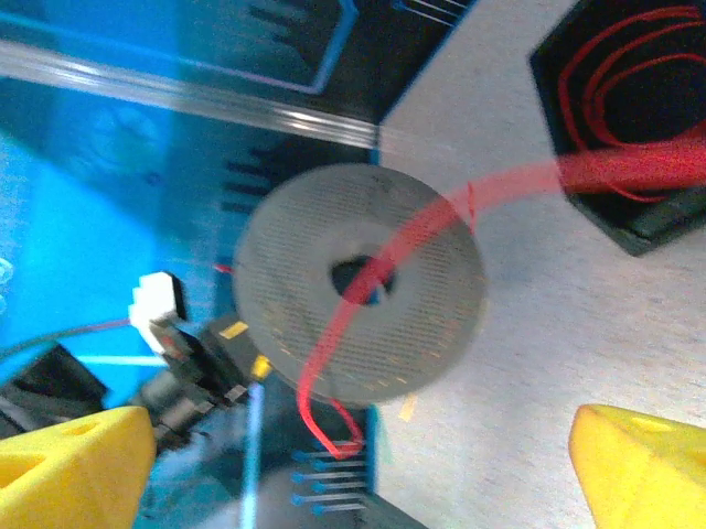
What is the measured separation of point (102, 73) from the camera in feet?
2.556

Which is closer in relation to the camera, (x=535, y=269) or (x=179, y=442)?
(x=179, y=442)

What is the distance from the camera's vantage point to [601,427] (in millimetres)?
82

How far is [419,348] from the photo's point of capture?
0.316m

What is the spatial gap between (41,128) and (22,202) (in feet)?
0.456

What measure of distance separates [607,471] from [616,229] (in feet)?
0.859

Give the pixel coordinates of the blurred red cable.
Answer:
[442, 220]

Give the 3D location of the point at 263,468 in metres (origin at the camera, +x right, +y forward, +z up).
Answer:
(-0.158, 0.743, -0.346)

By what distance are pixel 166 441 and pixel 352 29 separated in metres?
0.647

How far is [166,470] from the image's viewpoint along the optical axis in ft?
2.276

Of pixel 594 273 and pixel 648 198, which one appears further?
pixel 594 273

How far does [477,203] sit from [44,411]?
1.583 feet

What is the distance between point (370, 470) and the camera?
0.783 m

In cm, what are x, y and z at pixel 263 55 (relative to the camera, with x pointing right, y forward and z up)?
(-16.0, 74.8, 37.2)

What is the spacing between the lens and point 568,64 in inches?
13.16

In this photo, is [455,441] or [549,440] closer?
[549,440]

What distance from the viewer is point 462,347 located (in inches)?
12.79

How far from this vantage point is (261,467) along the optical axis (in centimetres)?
74.3
